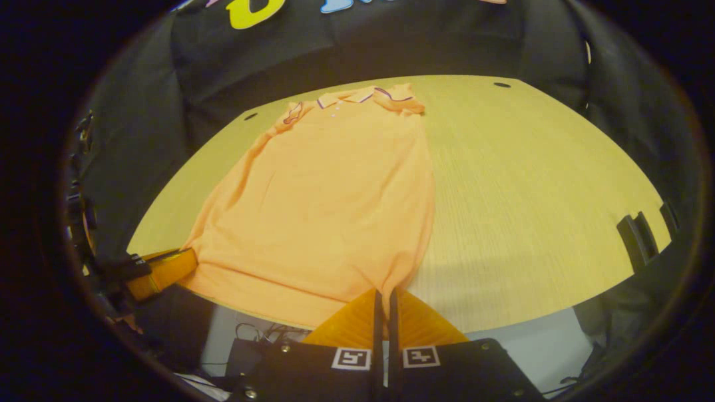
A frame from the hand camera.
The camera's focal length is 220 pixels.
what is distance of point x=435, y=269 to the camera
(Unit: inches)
5.9 in
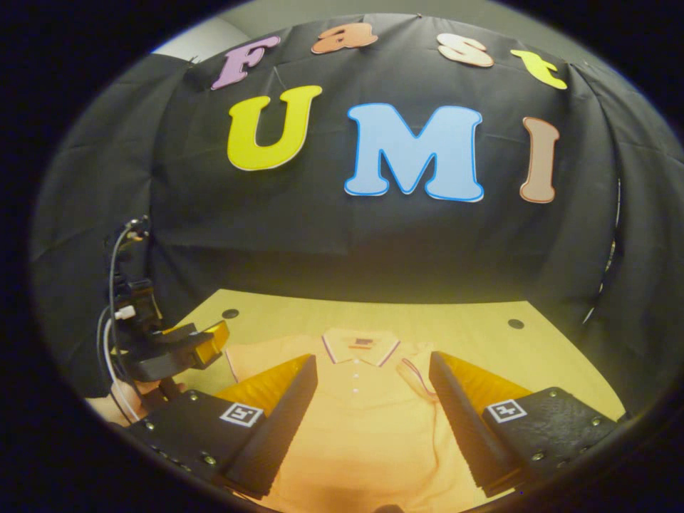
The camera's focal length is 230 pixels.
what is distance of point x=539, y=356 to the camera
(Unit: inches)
13.5 in
